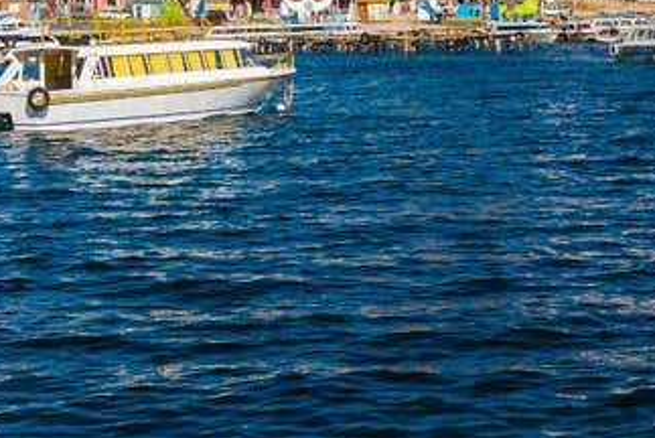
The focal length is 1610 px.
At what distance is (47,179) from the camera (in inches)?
1833

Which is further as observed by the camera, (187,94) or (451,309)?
(187,94)

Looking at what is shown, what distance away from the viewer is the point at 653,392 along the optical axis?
21.8 meters

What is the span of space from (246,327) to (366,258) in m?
7.04

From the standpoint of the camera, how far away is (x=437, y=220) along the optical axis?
3831 cm

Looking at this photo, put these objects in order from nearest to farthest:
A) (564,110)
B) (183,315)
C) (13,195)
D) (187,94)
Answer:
1. (183,315)
2. (13,195)
3. (187,94)
4. (564,110)

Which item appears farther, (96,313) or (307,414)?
(96,313)

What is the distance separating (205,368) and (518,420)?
482 centimetres

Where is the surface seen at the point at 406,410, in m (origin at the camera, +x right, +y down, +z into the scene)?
(0.98, 2.41, 20.71)

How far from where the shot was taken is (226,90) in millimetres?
62926

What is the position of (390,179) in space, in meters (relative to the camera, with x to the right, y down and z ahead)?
(1.80, -1.15, 46.97)

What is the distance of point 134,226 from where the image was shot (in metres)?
37.3

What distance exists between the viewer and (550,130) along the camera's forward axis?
64.1m

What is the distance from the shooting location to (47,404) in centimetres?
2060

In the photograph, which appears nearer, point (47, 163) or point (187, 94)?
point (47, 163)

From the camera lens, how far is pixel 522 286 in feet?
96.8

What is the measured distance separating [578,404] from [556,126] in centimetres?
4561

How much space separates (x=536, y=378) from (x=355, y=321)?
443 centimetres

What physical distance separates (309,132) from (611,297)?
114 feet

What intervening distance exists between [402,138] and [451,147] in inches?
154

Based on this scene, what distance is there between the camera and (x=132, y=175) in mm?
47138

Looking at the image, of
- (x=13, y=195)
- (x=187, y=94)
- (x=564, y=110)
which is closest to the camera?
(x=13, y=195)

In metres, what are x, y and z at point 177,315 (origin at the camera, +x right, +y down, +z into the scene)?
(-2.50, 1.61, 26.87)
